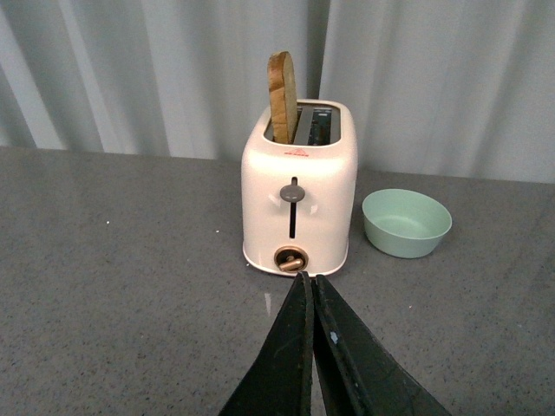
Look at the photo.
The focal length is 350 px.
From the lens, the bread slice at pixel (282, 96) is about 38 cm away.
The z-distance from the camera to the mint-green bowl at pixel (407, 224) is 53 cm.
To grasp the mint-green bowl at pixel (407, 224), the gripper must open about 11 cm.
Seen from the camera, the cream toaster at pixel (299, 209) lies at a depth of 36 cm.
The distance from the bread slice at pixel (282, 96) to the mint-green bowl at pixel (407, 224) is 28 cm.
